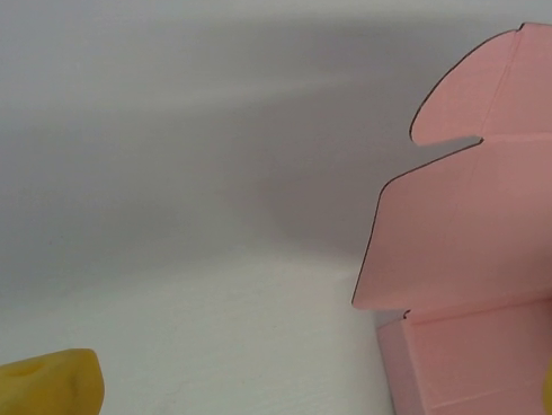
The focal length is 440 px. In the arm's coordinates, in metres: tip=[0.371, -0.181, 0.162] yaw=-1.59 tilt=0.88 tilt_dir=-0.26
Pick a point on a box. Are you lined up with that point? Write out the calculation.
Box: pixel (521, 220)
Where the gripper would land if it went straight down: (245, 381)
Offset right in the image ≈ 0.104 m
Offset up in the image ≈ 0.063 m
Image right, in the arm's axes = (cos(yaw), sin(yaw)) = (cos(-1.59), sin(-1.59)) = (-0.019, -1.000)
Image up, in the arm's axes = (-sin(yaw), cos(yaw)) = (1.000, -0.019)
Move = offset right × image right + offset up × image up = 0.104 × (-0.019, -1.000) + 0.063 × (1.000, -0.019) = (0.061, -0.105) m
New position = tip + move = (0.371, -0.181) + (0.061, -0.105) = (0.432, -0.286) m
Distance to move = √(0.061² + (-0.105)²) = 0.121 m
Lined up (within 0.02 m)? 0.121 ≥ 0.02, so no
